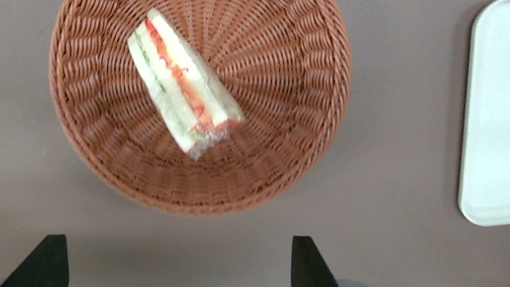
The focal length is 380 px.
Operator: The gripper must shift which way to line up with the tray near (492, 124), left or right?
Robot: Right
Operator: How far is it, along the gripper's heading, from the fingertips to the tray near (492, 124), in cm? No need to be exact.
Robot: About 27 centimeters
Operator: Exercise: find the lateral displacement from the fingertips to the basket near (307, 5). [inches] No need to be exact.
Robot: Right: 4 inches
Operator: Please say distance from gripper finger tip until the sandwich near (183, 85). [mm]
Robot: About 180 millimeters
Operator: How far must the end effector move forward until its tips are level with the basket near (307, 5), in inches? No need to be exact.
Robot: About 9 inches
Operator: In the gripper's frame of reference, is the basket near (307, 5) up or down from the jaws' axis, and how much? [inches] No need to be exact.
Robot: Up: 5 inches
